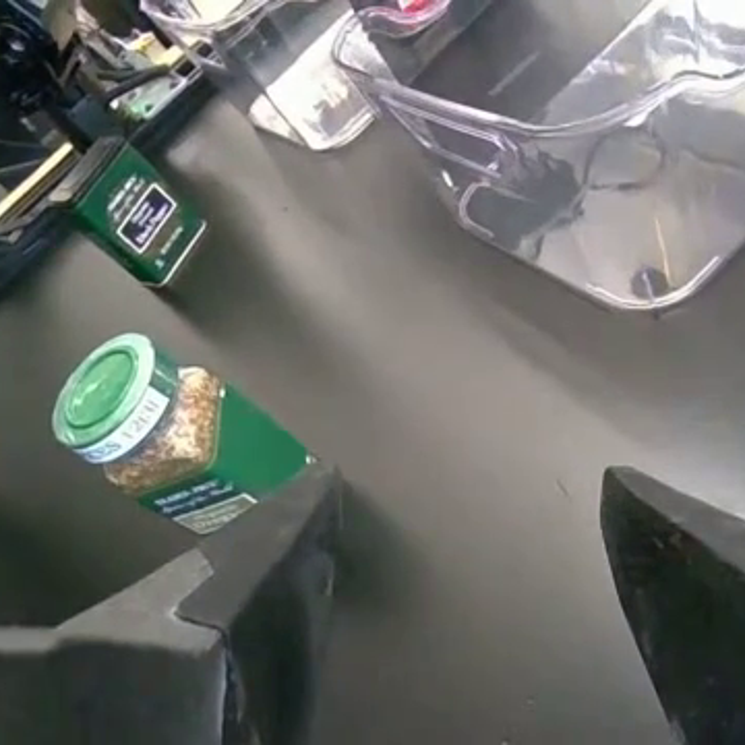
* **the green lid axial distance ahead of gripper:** 12.2 cm
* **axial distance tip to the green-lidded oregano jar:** 11.7 cm
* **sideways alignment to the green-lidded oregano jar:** left by 9.0 cm
